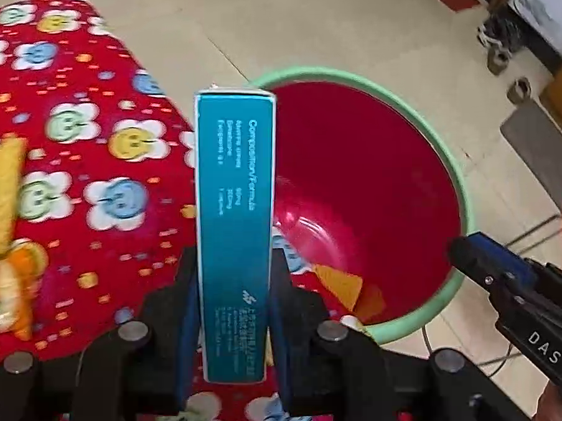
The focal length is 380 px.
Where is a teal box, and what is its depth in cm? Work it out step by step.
Location: (234, 146)
Edge pixels: (197, 236), (270, 236)
Span in pixels = 270 - 197 = 73 px
Actual span: about 1.8 cm
Distance = focal length * actual span / span in pixels = 380 * 1.8 / 73 = 9.4 cm
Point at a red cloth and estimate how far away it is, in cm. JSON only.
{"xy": [112, 222], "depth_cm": 21.5}
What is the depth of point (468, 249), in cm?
19.4
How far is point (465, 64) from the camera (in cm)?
138.5
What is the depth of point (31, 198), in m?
0.21
